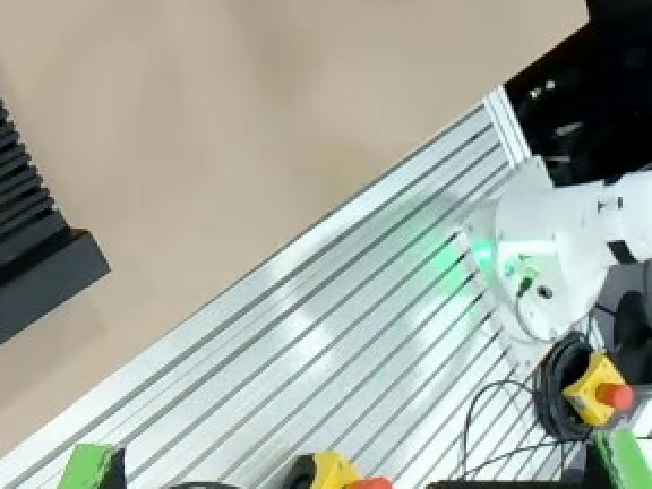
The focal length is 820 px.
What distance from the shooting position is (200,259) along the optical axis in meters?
0.603

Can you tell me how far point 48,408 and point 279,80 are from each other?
33.3 centimetres

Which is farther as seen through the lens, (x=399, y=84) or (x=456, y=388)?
(x=456, y=388)

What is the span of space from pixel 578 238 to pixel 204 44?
23.20 inches

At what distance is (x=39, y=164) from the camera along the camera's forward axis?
526 mm

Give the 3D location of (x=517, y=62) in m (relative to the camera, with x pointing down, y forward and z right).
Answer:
(-0.215, 0.937, 0.225)

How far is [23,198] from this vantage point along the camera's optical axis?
488mm

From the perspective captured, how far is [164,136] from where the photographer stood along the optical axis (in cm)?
59.6

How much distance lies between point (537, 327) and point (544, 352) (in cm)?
6.6

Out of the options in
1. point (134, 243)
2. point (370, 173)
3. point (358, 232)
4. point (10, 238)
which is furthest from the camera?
point (358, 232)

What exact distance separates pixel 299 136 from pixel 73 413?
0.304m

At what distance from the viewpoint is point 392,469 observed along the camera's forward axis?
2.999ft

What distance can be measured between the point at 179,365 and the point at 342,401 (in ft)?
0.686

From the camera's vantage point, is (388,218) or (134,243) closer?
(134,243)

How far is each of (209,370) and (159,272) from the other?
21.5cm

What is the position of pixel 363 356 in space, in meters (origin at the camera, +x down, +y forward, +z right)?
(0.125, 0.907, 0.041)

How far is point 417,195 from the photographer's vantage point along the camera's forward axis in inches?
39.70

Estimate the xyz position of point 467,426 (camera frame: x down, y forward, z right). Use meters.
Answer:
(0.231, 1.012, 0.178)

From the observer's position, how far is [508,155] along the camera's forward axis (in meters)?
1.150

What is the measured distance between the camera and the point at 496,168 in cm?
112.8

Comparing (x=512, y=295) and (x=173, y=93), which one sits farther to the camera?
(x=512, y=295)

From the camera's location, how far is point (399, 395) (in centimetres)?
93.9

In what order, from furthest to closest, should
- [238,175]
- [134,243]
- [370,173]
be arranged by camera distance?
[370,173], [238,175], [134,243]
